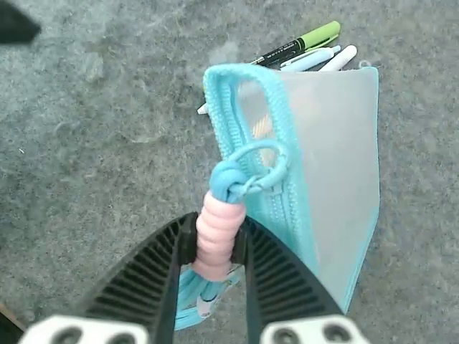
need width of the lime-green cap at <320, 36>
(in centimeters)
1.6 centimeters.
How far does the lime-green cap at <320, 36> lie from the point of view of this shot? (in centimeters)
29.3 centimeters.
